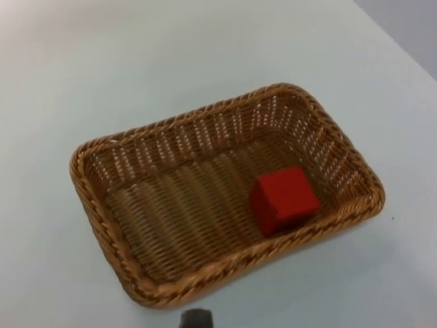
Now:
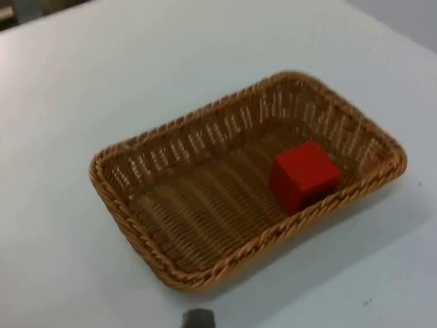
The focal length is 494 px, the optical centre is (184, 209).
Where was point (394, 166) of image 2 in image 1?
[371, 205]
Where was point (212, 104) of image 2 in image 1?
[205, 108]
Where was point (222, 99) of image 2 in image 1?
[216, 104]
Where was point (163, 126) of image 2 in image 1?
[153, 125]
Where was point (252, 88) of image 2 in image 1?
[248, 96]
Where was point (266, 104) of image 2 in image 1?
[259, 113]
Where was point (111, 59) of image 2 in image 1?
[108, 27]
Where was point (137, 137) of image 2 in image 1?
[124, 133]
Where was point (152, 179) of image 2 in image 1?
[134, 174]
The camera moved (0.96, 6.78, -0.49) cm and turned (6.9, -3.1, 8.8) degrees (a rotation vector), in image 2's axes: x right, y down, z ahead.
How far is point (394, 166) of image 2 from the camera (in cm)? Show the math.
Same point in image 1: (371, 205)
Lens distortion: small
With the camera's turn undone = (371, 205) rotated by (-6.9, 3.1, -8.8) degrees = (404, 234)
Disparity in y = 234 - 166 = 68 px
Pixels from centre = 234 - 209 = 25 px
Depth = (focal length × move down - pixels from centre × move ahead) / disparity = (494 × 6.78 - 25 × (-0.49)) / 68 = (3349.32 - (-12.25)) / 68 = 3361.57 / 68 = 49.4 cm
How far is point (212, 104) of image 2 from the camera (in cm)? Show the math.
Same point in image 1: (205, 108)
Lens distortion: small
With the camera's turn undone = (205, 108) rotated by (-6.9, 3.1, -8.8) degrees = (220, 164)
Disparity in y = 164 - 104 = 60 px
Pixels from centre = 164 - 209 = -45 px
Depth = (focal length × move down - pixels from centre × move ahead) / disparity = (494 × 6.78 - (-45) × (-0.49)) / 60 = (3349.32 - 22.05) / 60 = 3327.27 / 60 = 55.5 cm
